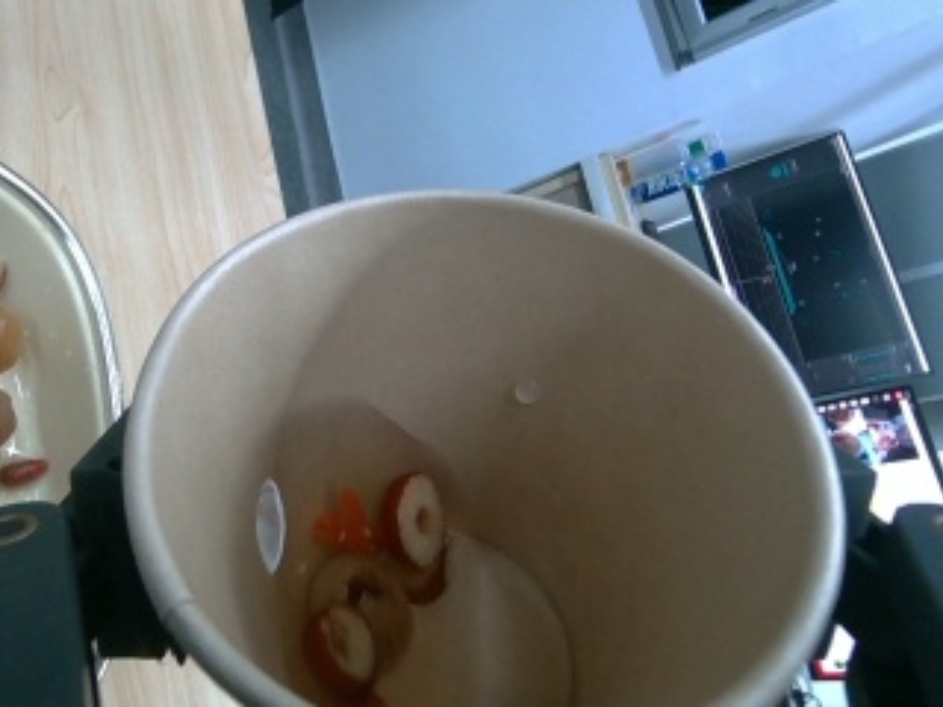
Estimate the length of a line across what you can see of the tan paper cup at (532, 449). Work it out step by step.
Physical size ≈ 7.6 cm
Opposite edges: (128, 447), (829, 452)
Size in the image = √((829 − 128)² + (452 − 447)²) = 701 px
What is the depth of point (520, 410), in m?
0.121
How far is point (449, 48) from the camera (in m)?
1.543
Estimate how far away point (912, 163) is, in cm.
165.9
